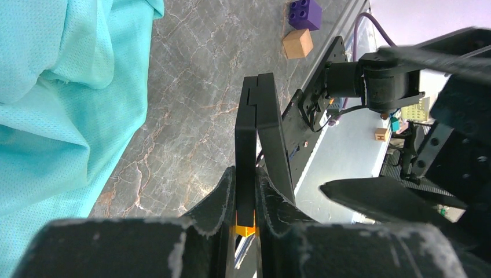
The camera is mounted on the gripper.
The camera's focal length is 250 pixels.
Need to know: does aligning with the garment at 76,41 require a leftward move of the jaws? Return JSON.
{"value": true}
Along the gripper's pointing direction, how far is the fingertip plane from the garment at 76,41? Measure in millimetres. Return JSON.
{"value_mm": 49}
